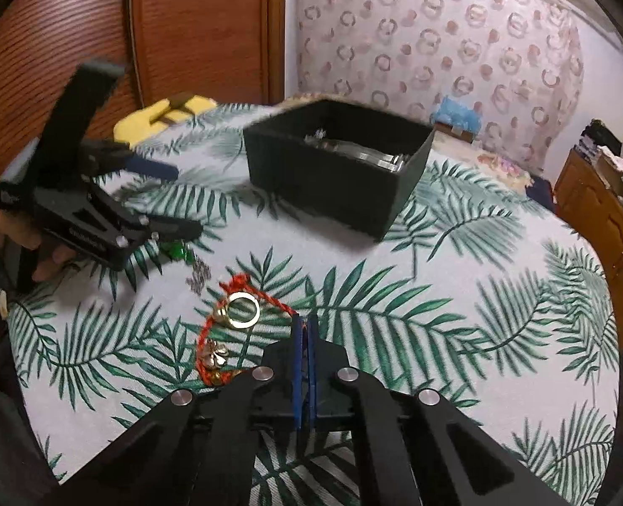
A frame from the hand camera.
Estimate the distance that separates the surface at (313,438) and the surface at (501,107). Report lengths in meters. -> roughly 2.159 m
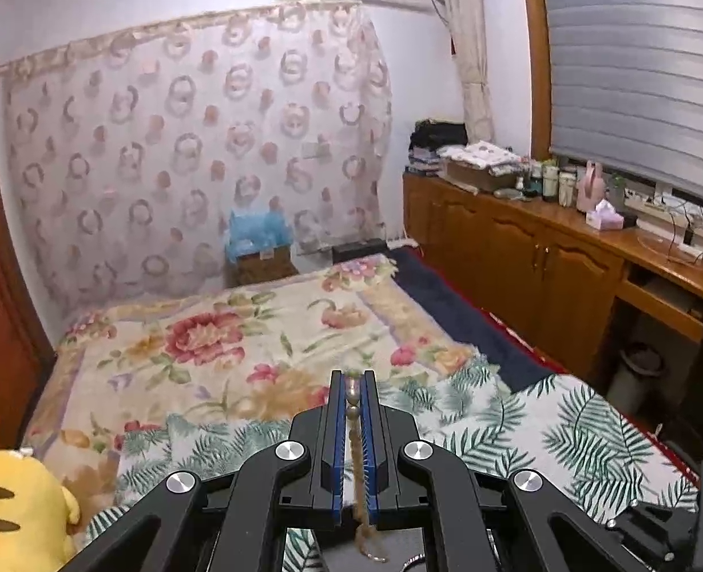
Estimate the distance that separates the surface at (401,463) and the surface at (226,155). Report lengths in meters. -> roughly 1.974 m
